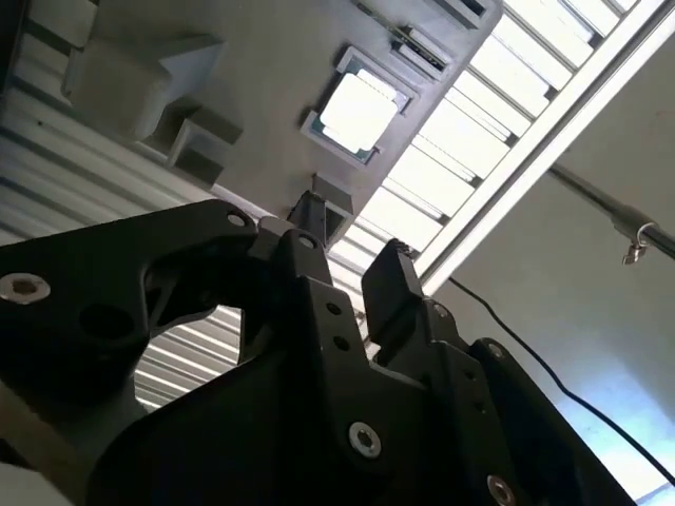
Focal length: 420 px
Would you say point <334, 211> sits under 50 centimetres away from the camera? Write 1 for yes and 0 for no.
1
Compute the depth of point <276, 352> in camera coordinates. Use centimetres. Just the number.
8.3
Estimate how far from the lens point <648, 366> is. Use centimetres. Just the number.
161.1
